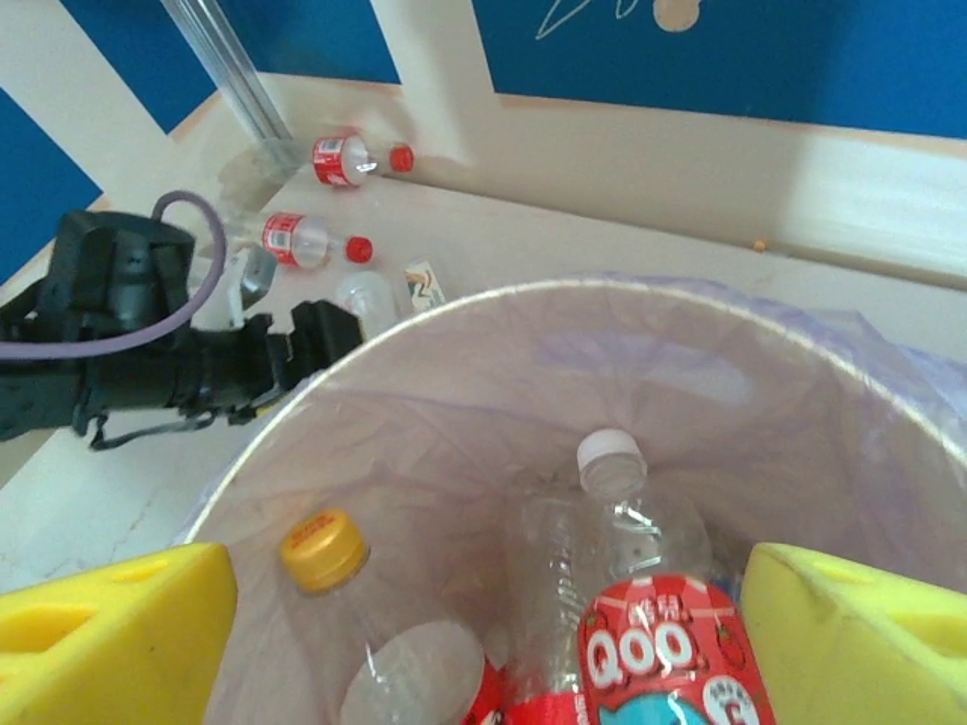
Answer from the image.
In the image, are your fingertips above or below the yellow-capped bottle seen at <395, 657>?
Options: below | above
above
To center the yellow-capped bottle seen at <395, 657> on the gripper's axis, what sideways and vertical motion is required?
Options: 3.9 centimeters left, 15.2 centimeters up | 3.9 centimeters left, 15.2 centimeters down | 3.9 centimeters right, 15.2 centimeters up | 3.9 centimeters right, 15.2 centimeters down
3.9 centimeters left, 15.2 centimeters down
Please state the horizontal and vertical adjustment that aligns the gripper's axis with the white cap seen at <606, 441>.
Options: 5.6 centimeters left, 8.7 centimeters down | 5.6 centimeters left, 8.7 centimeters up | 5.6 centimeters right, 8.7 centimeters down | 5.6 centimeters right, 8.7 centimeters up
5.6 centimeters right, 8.7 centimeters down
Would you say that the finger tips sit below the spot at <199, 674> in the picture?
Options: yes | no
no
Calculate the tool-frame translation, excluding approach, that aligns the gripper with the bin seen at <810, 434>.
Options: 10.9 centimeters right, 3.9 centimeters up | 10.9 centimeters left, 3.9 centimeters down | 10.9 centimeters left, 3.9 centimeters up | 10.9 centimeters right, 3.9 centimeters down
10.9 centimeters right, 3.9 centimeters down
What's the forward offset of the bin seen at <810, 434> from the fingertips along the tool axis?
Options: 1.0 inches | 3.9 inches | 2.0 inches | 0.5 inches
3.9 inches
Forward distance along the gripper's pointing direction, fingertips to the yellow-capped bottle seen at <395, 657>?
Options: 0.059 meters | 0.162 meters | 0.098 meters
0.098 meters
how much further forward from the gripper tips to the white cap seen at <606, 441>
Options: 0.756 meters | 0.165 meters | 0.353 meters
0.165 meters
